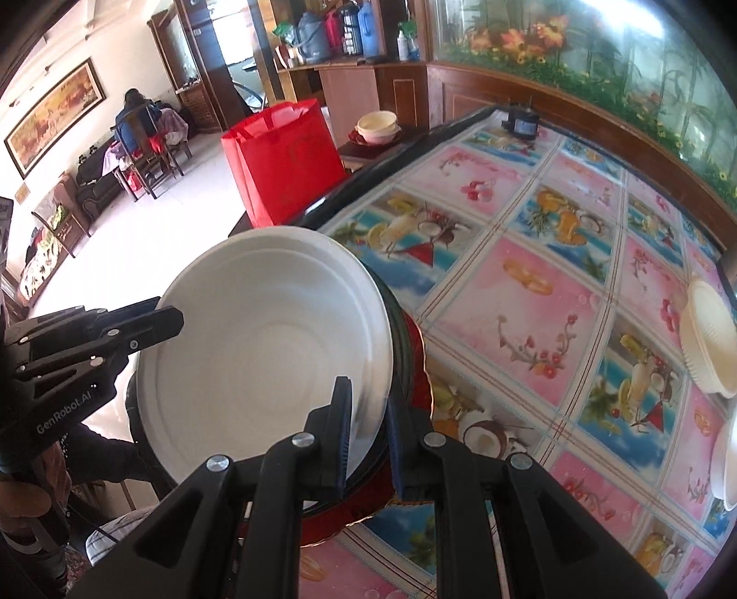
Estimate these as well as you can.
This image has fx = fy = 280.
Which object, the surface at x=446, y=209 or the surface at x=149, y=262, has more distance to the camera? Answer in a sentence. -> The surface at x=149, y=262 lies farther out.
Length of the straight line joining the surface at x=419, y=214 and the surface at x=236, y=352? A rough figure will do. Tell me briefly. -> Around 23 centimetres, point to point.
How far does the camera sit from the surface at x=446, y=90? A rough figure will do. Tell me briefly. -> Maybe 98 centimetres.
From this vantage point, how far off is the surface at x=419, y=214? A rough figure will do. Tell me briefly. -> Looks like 29 centimetres.
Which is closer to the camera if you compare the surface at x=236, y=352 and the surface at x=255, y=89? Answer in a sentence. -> That would be the surface at x=236, y=352.
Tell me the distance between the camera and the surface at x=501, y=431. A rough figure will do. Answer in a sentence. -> The surface at x=501, y=431 sits about 17 centimetres away.
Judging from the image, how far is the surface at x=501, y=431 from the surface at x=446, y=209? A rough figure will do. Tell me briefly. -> About 23 centimetres apart.
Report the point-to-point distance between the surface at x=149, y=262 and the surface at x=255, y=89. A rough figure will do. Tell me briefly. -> About 283 centimetres apart.
